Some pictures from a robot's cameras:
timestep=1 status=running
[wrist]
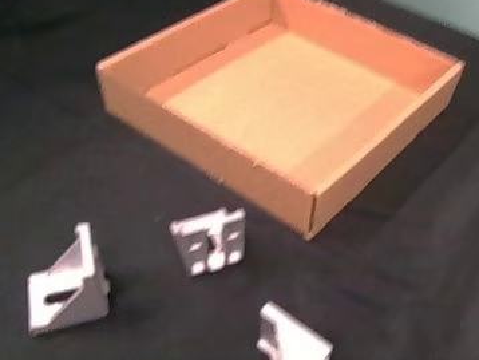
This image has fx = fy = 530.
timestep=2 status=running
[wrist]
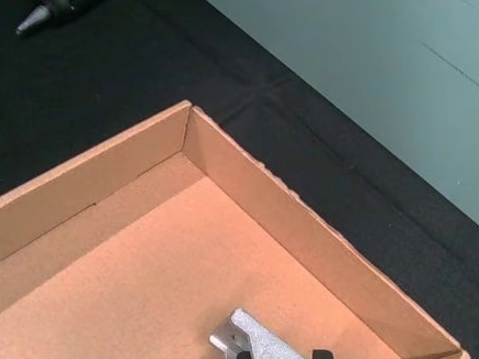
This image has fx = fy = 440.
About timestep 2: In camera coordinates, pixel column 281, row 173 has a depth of 0.29 m.
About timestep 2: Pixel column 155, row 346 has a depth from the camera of 0.20 m.
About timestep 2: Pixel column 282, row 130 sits 0.32 m from the camera.
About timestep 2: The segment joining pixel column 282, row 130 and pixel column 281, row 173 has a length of 0.04 m.
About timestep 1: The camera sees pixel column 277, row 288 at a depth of 0.31 m.
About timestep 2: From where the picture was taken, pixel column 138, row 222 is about 0.24 m away.
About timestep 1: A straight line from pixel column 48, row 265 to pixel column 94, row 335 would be 0.06 m long.
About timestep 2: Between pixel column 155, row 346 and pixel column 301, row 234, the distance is 0.10 m.
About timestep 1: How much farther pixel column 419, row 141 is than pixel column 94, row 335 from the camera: 0.12 m.
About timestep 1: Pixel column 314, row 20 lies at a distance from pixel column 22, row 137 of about 0.27 m.
